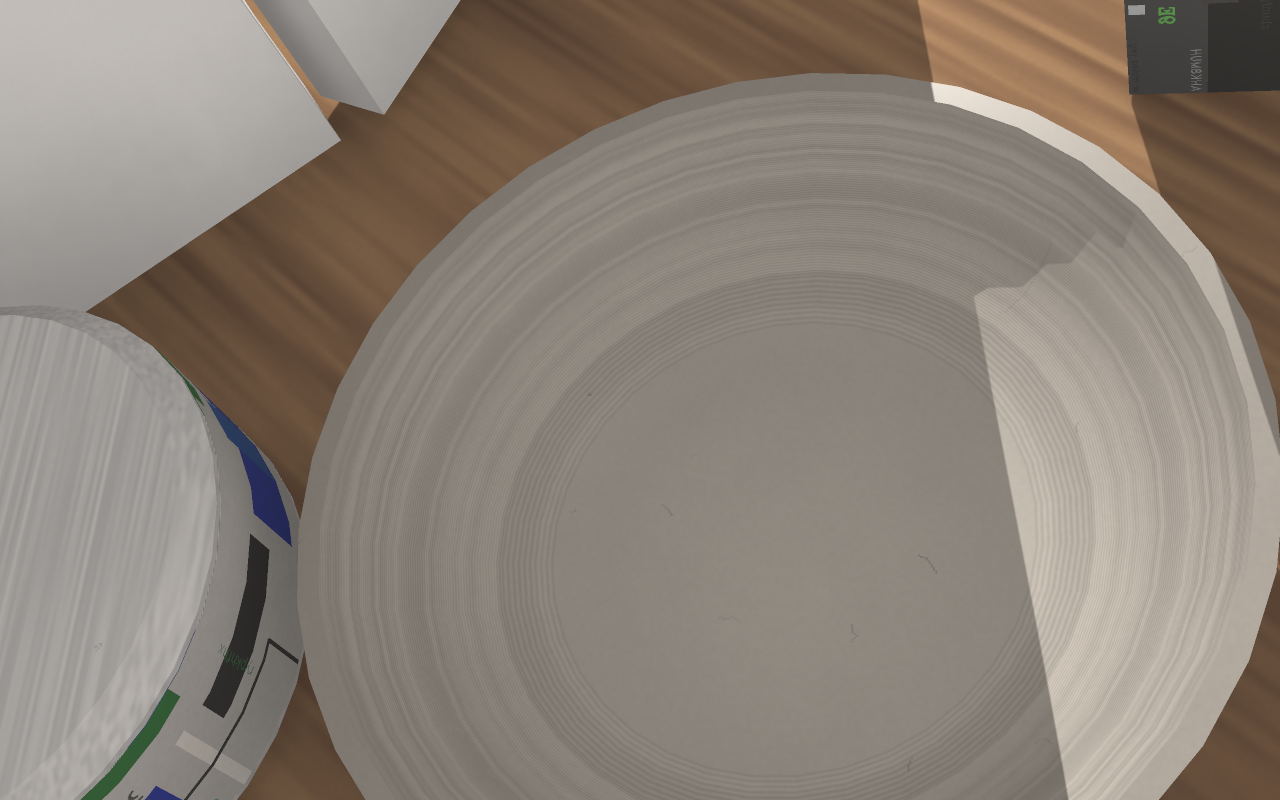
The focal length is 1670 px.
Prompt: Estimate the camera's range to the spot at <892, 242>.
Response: ~22.9 cm

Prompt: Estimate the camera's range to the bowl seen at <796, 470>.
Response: ~22.2 cm

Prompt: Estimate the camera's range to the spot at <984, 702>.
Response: ~19.9 cm

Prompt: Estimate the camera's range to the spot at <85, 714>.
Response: ~19.8 cm

